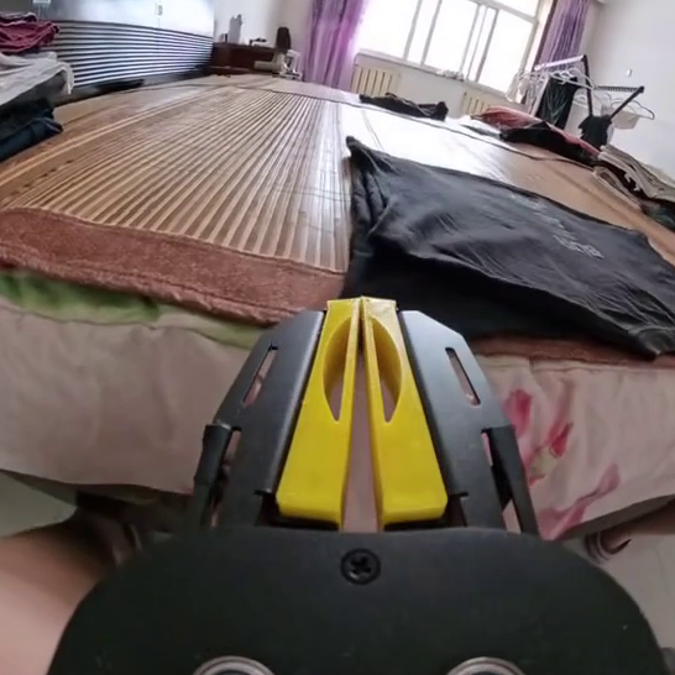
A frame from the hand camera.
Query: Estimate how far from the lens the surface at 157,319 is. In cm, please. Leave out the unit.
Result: 21
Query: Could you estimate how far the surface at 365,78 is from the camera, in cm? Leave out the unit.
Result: 367
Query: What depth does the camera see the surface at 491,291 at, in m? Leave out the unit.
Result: 0.27
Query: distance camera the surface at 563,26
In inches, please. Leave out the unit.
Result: 111
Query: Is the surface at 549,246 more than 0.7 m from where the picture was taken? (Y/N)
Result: N
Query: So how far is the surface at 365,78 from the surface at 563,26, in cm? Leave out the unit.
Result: 291
